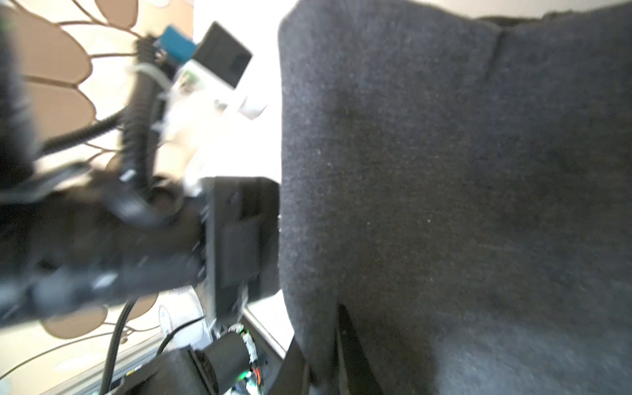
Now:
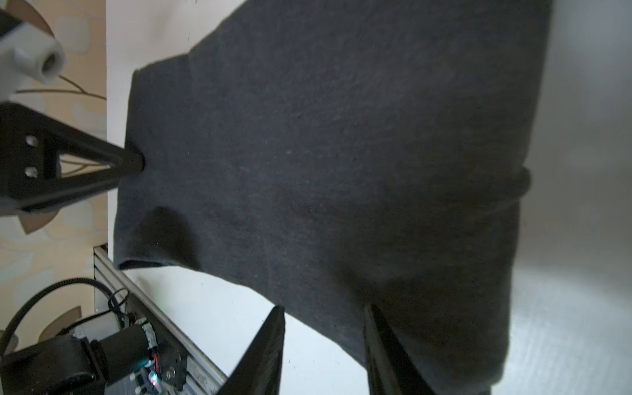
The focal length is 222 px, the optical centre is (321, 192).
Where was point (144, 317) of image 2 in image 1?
[242, 326]
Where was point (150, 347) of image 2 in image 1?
[251, 360]
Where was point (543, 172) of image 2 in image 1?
out of view
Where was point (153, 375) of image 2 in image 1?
[252, 385]
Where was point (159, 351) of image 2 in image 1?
[259, 363]
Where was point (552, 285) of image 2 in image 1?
out of view
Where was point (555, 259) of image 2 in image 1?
out of view
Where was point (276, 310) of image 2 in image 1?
on the gripper
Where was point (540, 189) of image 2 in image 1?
out of view
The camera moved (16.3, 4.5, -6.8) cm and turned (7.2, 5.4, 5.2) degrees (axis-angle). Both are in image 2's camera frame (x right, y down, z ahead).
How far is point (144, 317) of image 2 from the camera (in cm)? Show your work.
In image 1: (242, 326)
Lens distortion: small, but non-square pixels can throw off triangulation
Estimated depth ≈ 37.0 cm
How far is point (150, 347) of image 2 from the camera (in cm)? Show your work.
In image 1: (251, 360)
Lens distortion: small, but non-square pixels can throw off triangulation
Estimated depth ≈ 34.5 cm
